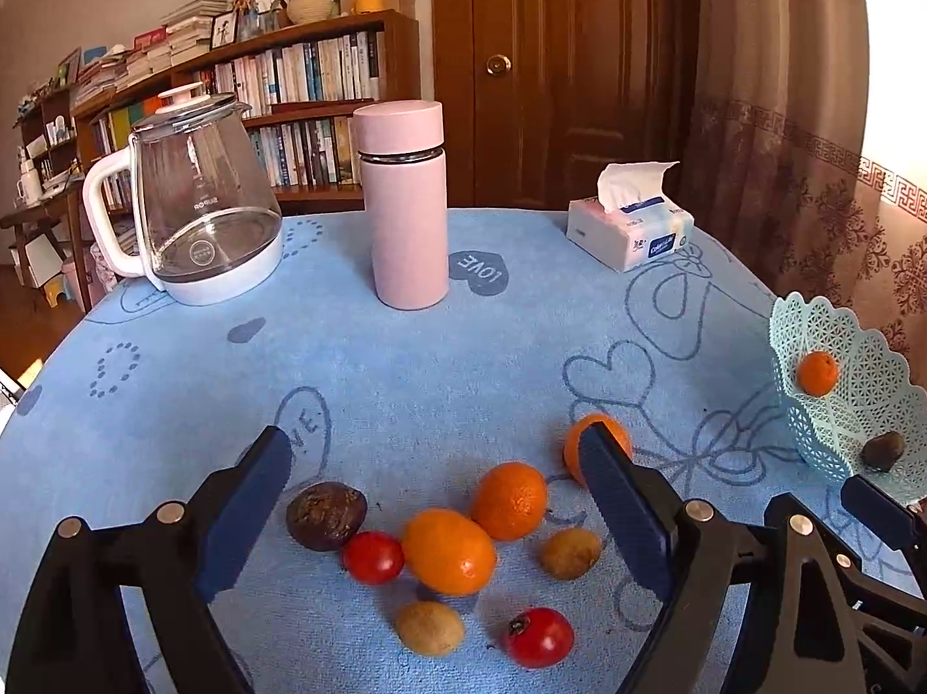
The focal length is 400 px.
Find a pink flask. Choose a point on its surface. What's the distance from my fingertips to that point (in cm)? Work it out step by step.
Where the fingertips would meet: at (433, 422), depth ≈ 13.1 cm
Pink flask: at (406, 208), depth ≈ 28.4 cm
Ahead = object depth − fingertip depth = 28.4 − 13.1 = 15.3 cm
Right of the fingertips ≈ -2.0 cm
Down from the fingertips ≈ -11.4 cm
Straight-line distance = √(ahead² + right² + down²) = √(15.3² + (-2.0)² + (-11.4)²) = 19.2 cm
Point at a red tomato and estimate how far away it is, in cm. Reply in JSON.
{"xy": [373, 557], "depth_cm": 15.4}
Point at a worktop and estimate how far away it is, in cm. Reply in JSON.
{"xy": [439, 364], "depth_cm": 27.9}
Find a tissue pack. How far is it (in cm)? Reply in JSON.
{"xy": [632, 234], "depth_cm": 35.0}
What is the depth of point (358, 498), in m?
0.180
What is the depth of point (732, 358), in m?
0.266
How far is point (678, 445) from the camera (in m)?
0.211
